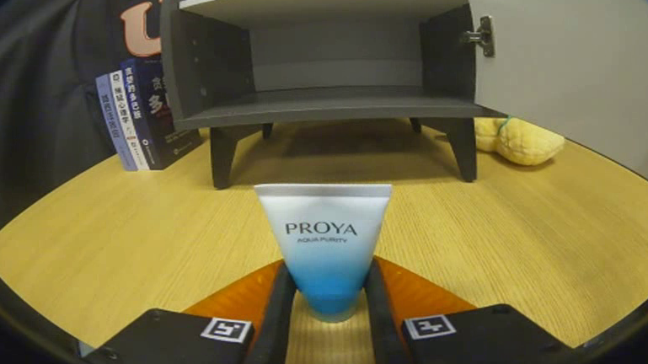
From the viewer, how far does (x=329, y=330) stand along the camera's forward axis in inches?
6.47

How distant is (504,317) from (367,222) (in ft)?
0.23

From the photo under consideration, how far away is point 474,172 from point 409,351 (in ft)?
1.05

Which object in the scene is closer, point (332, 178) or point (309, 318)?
point (309, 318)

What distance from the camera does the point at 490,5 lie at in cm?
20.6

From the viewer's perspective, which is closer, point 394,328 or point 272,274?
point 394,328

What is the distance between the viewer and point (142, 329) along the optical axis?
0.07 meters

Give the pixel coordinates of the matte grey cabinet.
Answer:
[322, 50]

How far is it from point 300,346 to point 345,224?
0.392 ft

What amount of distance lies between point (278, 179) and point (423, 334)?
0.36 m

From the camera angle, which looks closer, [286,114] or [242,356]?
[242,356]

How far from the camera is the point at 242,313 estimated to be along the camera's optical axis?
97 mm

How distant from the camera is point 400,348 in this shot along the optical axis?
0.232 ft

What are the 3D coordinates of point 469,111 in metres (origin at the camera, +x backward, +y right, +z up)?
(-0.286, 0.173, 0.094)

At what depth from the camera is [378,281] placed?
0.406 feet

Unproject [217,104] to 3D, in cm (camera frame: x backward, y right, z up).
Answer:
(-40.8, -17.3, 14.3)

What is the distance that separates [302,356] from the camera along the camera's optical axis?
147 millimetres

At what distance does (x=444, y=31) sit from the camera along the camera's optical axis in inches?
14.39
